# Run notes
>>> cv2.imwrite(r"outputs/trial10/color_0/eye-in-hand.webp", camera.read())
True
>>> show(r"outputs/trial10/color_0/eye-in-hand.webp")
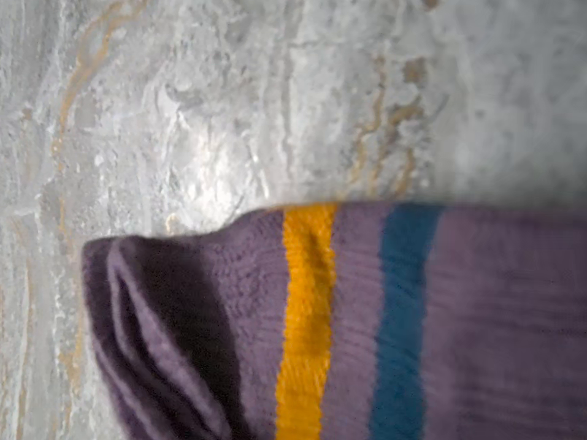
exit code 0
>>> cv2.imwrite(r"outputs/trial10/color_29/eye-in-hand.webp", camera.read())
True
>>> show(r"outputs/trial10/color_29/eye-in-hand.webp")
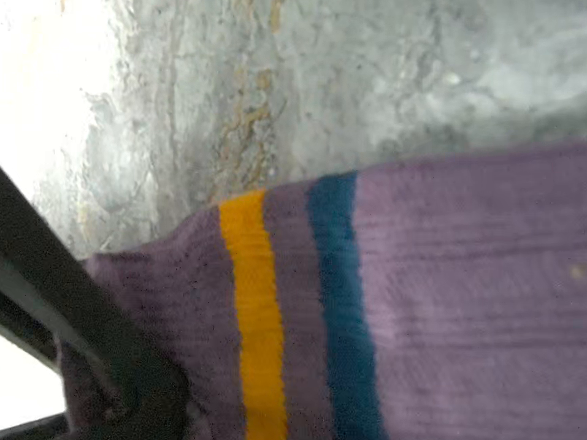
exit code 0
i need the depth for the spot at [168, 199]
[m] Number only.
0.101

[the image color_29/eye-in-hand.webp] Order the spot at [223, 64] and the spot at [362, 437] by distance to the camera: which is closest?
spot at [362, 437]

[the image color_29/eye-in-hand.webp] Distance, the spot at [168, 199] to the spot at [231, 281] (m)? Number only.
0.029

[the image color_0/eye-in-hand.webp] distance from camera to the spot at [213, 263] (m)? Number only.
0.089

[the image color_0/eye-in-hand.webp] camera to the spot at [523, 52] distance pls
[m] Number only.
0.083

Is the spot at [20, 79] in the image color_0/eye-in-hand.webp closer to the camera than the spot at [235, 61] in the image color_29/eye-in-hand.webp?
Nope

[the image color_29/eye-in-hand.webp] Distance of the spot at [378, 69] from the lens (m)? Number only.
0.091

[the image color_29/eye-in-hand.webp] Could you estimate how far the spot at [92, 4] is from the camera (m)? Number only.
0.112

